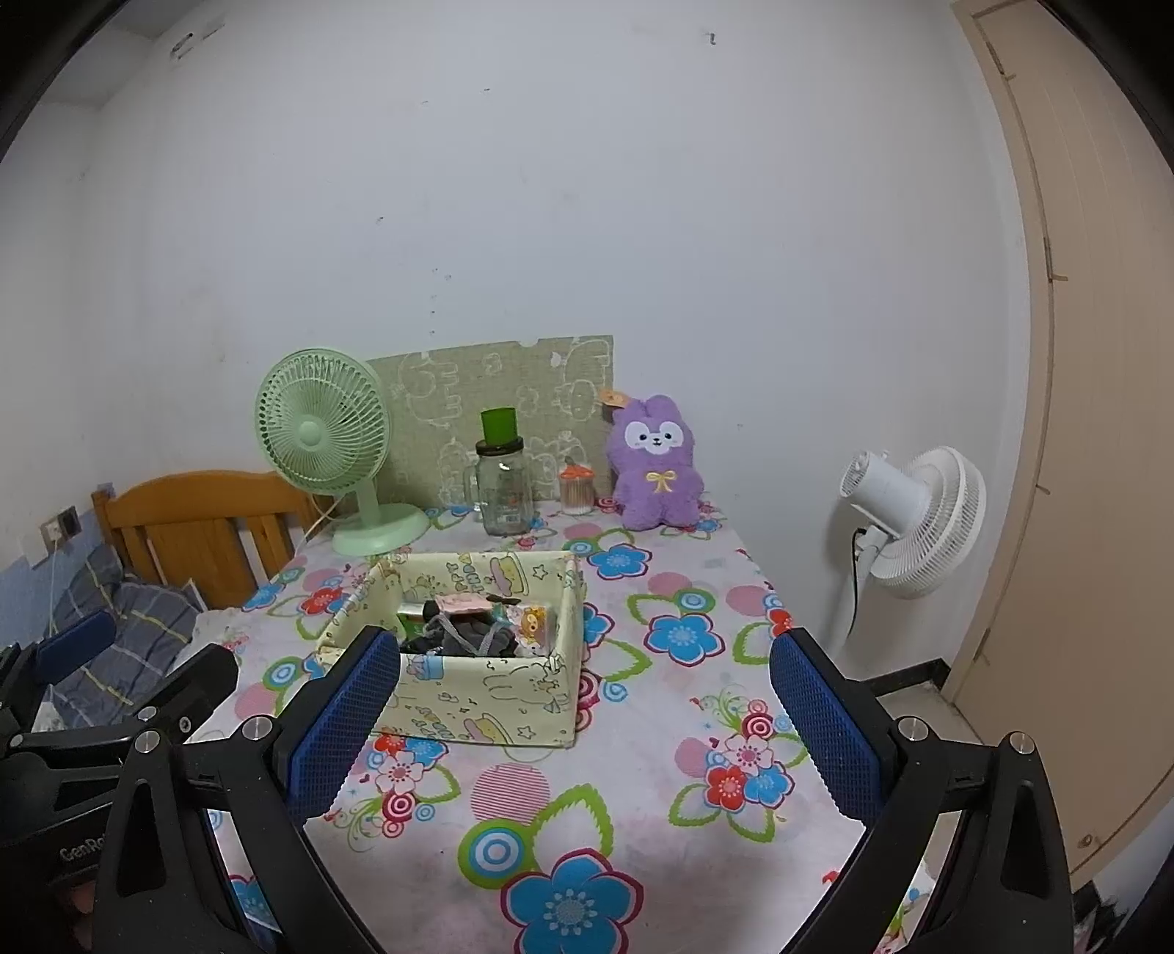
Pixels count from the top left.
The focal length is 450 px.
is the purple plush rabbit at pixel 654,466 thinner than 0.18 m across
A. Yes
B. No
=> A
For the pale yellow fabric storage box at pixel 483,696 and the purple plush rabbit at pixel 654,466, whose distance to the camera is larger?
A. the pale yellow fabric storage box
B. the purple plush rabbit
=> B
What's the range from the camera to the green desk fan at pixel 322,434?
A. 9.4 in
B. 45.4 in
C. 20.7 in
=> C
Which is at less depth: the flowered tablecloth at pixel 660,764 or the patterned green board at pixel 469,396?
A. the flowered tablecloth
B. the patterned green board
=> A
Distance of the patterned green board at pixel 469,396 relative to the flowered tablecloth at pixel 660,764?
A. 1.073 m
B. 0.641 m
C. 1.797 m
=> B
